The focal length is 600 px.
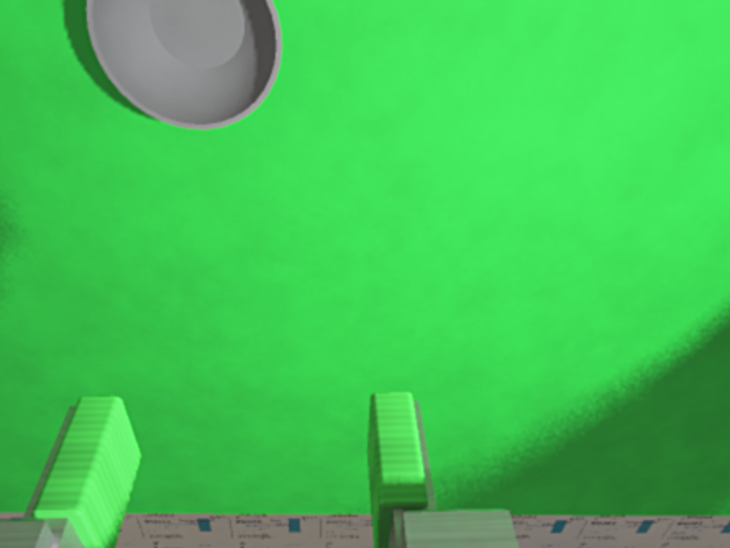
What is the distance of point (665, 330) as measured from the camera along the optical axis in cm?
52.0

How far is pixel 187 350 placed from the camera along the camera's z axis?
0.515 metres

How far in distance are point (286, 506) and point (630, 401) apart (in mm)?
387

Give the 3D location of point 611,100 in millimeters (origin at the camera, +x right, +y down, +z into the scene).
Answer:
(159, -111, 397)

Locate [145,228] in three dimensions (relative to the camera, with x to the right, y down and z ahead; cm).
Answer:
(-16.3, -3.3, 44.1)

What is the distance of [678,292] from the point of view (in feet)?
1.626

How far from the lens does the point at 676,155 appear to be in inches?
16.59

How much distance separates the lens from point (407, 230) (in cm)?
45.0

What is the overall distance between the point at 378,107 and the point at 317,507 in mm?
472

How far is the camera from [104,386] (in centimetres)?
53.9

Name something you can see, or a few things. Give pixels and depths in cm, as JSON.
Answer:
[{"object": "bowl", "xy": [184, 27], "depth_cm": 35.6}]

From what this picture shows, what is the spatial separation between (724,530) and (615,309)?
2355mm

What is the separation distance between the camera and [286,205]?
434 mm

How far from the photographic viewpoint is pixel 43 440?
0.583m

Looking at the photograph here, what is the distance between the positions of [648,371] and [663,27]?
0.310m
